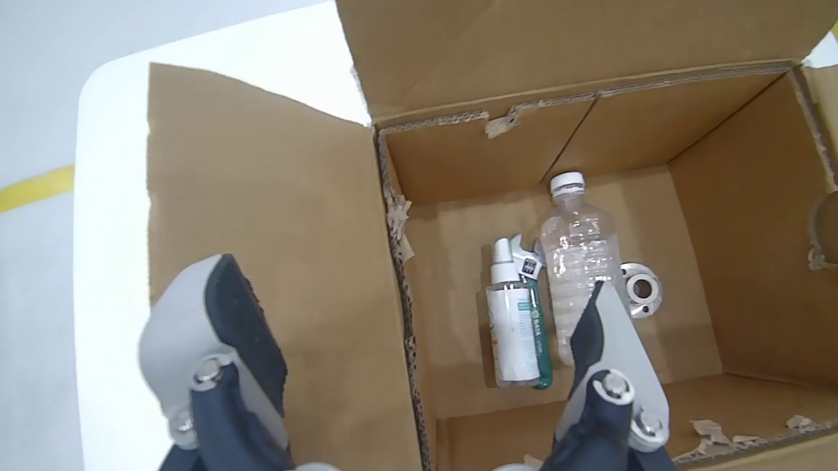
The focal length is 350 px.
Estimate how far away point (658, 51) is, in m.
0.206
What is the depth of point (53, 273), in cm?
103.1
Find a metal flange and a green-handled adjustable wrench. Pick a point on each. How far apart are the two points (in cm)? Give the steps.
Metal flange: pixel (641, 292), depth ≈ 33.4 cm
Green-handled adjustable wrench: pixel (540, 346), depth ≈ 31.8 cm
Offset across the image ≈ 11.6 cm
Depth offset = 33.4 - 31.8 = 1.6 cm
Straight-line distance = √(offset across the image² + depth offset²) = √(11.6² + 1.6²) = 11.7 cm
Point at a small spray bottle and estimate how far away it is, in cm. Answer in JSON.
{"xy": [510, 331], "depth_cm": 31.3}
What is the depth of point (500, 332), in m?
0.314
